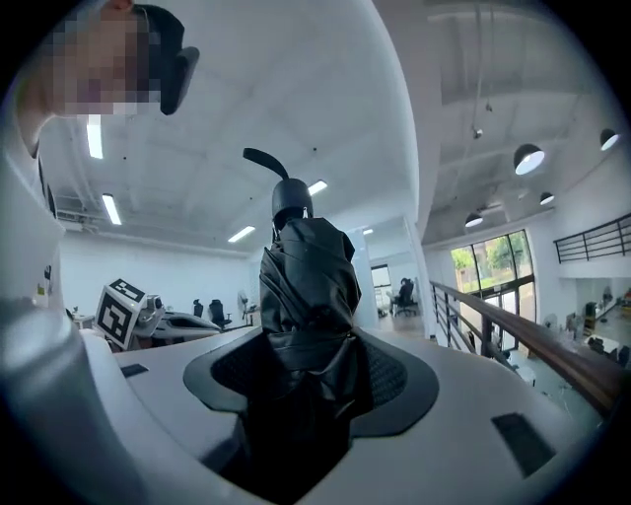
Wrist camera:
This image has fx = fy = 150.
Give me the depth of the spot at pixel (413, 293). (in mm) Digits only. 4064
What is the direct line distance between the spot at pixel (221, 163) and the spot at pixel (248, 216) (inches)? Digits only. 78.7
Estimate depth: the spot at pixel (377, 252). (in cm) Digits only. 536.0
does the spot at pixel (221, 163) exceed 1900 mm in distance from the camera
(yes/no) yes
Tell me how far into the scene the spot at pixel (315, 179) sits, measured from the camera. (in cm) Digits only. 314.3
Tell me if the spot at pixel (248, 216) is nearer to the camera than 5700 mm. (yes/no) yes
